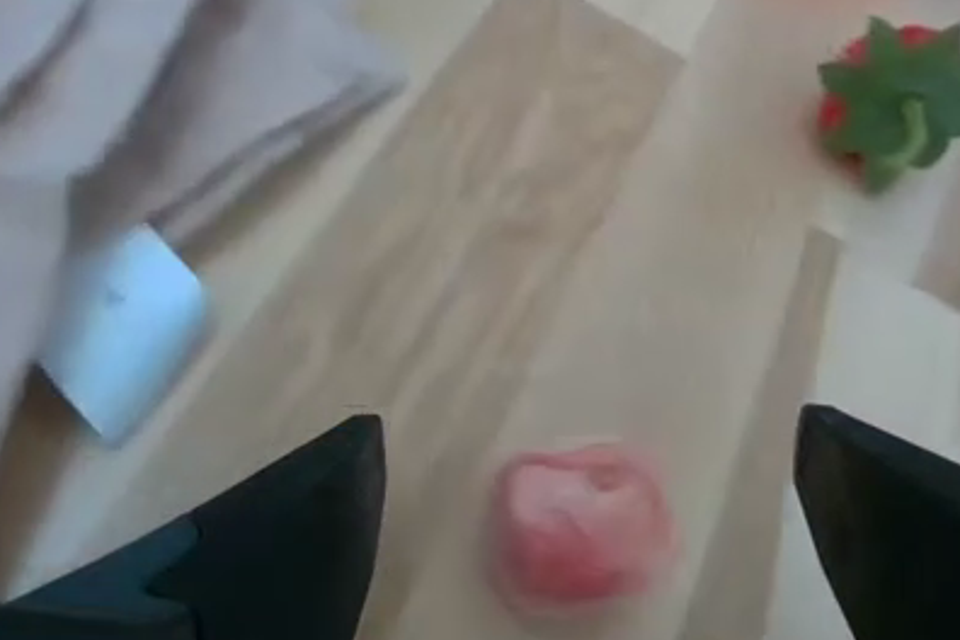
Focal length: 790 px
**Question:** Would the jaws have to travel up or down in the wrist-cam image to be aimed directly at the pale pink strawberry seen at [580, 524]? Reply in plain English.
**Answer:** In the wrist camera image, pointing straight at the pale pink strawberry seen at [580, 524] requires the gripper to move down.

